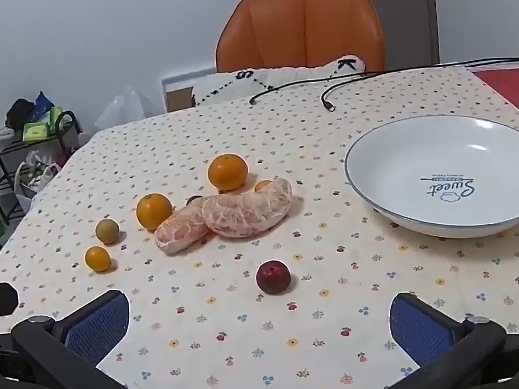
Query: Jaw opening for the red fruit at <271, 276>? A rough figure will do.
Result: 26 millimetres or so.
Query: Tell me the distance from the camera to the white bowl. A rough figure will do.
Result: Maybe 388 millimetres.
